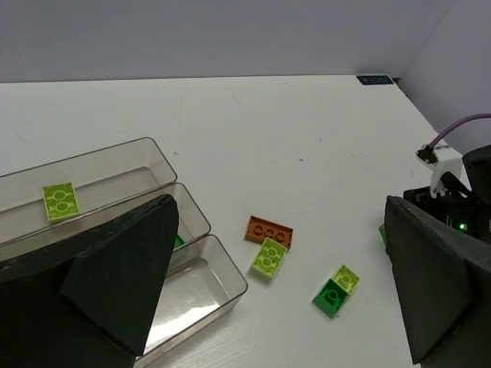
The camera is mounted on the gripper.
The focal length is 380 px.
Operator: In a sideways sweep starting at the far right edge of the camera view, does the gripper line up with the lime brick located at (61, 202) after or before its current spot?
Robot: after
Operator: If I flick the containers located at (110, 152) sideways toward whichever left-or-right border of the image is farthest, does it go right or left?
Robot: right
